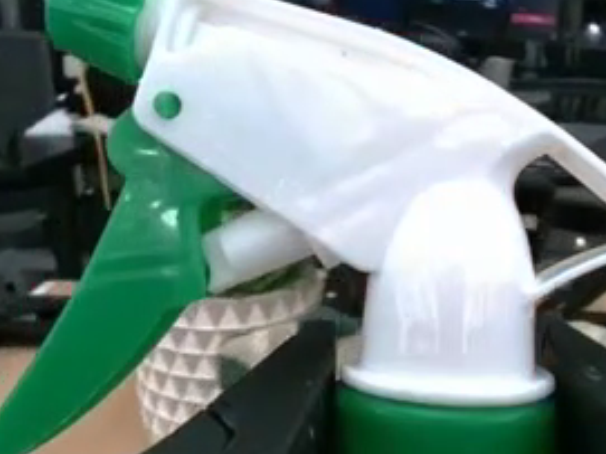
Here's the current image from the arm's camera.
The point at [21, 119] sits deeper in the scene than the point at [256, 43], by 2740 millimeters.
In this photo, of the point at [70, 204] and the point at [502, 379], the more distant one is the point at [70, 204].
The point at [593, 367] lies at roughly 85 millimeters from the camera.
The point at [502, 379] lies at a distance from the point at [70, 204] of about 2232 millimeters.
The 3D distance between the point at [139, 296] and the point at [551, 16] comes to 1495 millimeters.
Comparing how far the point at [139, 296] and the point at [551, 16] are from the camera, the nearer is the point at [139, 296].
